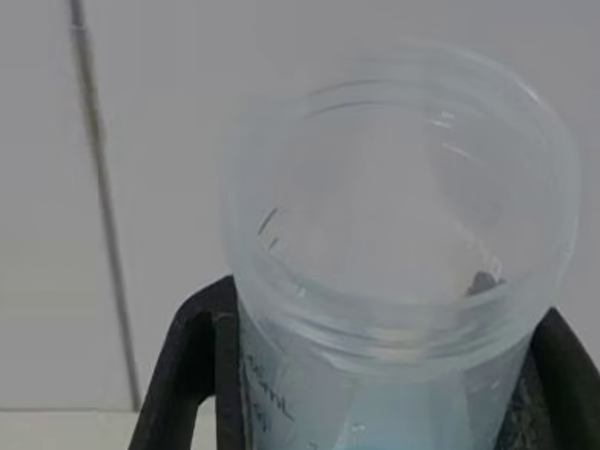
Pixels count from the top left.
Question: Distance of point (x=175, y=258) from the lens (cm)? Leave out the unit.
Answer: 40.9

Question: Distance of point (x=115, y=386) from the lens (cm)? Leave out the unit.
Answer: 45.8

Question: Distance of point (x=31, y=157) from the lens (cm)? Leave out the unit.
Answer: 37.7

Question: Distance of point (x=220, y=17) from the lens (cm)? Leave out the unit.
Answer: 34.2

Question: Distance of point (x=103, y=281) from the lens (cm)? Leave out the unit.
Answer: 41.7

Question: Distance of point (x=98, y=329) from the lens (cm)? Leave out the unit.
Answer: 43.4

